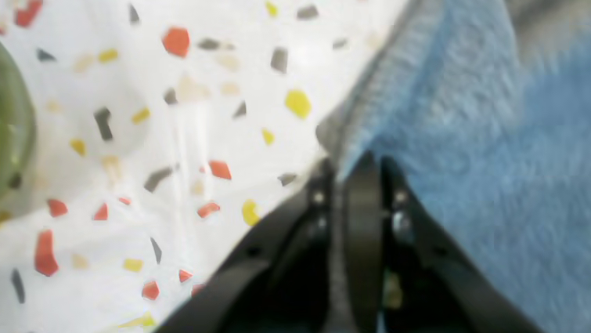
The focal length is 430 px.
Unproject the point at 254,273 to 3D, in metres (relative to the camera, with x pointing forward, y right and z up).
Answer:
(0.080, -0.008, -0.020)

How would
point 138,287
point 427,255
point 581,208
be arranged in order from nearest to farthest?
point 427,255 → point 581,208 → point 138,287

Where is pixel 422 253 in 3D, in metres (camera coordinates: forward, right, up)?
(0.082, 0.026, -0.017)

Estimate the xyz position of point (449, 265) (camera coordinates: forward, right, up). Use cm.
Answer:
(7.8, 3.0, -1.9)

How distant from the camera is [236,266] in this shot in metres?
0.083

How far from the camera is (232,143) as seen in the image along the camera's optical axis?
20.4cm

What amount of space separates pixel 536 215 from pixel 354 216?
114 millimetres

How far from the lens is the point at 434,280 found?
7.6cm

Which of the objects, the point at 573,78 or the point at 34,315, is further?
the point at 34,315

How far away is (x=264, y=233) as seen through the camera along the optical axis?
0.093 m

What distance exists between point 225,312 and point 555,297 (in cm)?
16.0

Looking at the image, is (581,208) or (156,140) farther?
(156,140)

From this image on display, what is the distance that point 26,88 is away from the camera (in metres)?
0.212

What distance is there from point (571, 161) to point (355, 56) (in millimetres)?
106

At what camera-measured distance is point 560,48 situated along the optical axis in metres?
0.165

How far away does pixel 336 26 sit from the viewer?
0.670ft

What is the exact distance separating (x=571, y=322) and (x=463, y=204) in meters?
0.073

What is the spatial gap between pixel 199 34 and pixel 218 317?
0.544 feet

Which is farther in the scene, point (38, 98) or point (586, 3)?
point (38, 98)

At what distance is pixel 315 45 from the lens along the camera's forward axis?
204mm

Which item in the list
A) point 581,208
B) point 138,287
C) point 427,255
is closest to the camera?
point 427,255

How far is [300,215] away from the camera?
0.098 metres
